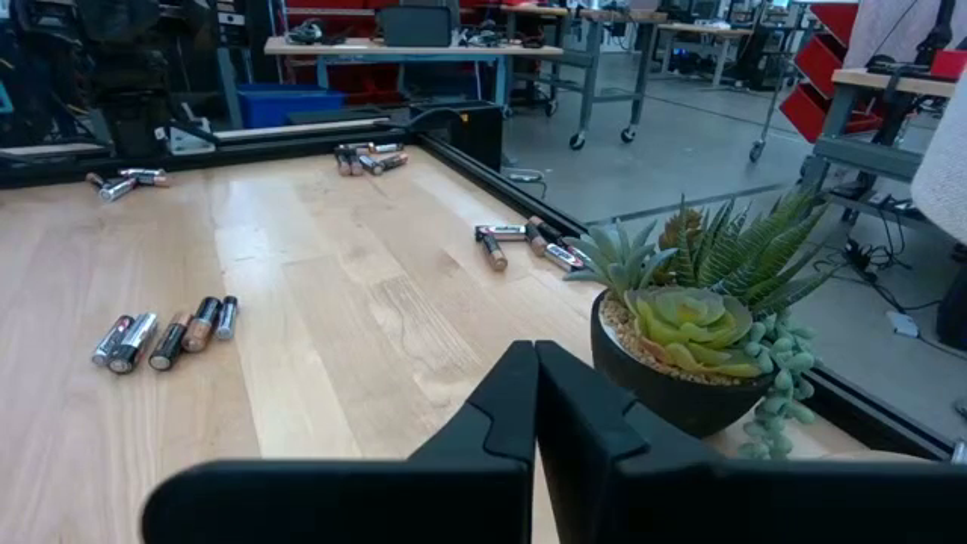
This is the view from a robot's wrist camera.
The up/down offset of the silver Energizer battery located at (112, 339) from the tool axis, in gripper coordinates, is 10 cm down.
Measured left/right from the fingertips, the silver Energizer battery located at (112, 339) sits 26 cm left.
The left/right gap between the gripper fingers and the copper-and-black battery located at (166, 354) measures 21 cm left.
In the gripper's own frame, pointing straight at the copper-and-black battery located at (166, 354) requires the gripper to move down.
